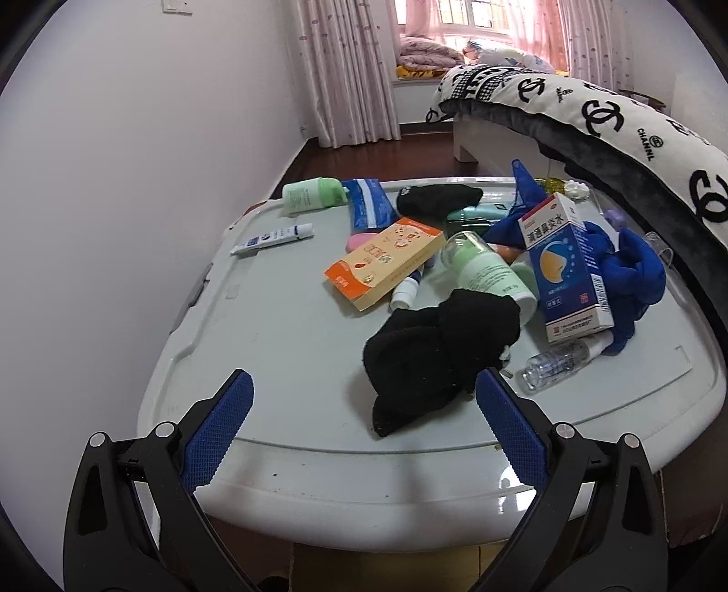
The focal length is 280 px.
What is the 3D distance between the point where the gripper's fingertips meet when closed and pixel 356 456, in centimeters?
8.0

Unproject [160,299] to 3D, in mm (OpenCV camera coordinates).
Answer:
(-463, 9, 506)

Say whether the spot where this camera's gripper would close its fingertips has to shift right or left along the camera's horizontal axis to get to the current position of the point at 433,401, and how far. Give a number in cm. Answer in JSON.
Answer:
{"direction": "right", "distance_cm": 4.1}

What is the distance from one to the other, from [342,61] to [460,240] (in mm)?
1835

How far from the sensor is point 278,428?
18.4 cm

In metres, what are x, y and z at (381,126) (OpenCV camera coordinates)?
(0.104, -1.194, 1.725)

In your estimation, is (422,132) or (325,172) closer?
(325,172)

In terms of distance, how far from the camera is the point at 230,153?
0.82m

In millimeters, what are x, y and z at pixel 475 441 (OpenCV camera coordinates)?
(73, 97, 158)

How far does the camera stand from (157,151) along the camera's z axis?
46.6cm

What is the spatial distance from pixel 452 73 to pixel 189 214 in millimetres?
1203

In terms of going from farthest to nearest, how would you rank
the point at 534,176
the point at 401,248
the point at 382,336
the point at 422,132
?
the point at 422,132
the point at 534,176
the point at 401,248
the point at 382,336

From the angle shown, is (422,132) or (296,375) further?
(422,132)

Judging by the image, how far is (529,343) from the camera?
20.2 cm

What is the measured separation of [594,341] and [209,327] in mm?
364

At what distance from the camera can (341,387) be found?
0.20 meters

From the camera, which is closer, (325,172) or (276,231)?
(276,231)

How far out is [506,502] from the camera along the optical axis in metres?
0.12

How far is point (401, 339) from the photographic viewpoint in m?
0.16

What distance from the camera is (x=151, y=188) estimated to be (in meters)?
0.47

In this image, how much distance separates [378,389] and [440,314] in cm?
5.6

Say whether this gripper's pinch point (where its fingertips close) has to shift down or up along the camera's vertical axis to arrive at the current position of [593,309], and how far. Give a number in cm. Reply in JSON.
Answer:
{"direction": "up", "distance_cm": 2.5}

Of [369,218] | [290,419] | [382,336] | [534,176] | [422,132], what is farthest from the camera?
[422,132]

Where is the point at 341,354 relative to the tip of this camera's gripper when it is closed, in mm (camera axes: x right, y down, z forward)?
(-21, 13, 96)

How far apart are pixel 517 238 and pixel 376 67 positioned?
1831 mm

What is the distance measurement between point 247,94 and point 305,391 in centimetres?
125.9

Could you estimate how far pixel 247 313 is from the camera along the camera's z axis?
275 mm
